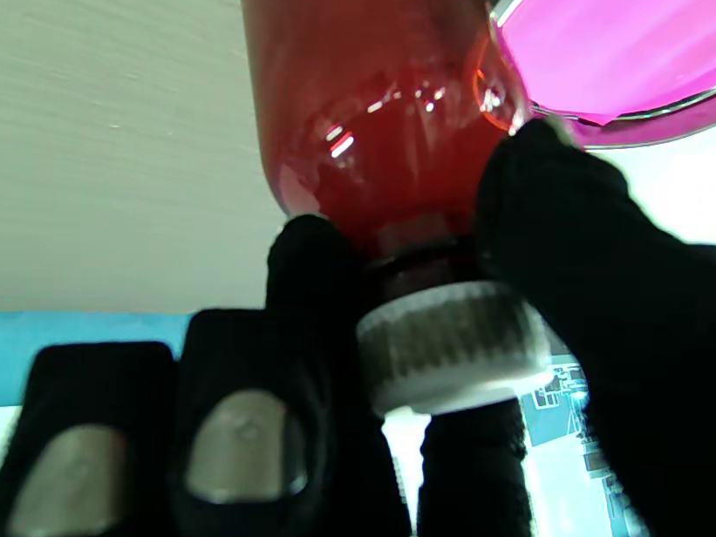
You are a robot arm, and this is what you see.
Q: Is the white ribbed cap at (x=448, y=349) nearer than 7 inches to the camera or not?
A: Yes
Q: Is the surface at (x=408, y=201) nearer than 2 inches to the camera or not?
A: No
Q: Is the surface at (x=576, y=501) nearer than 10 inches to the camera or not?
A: No
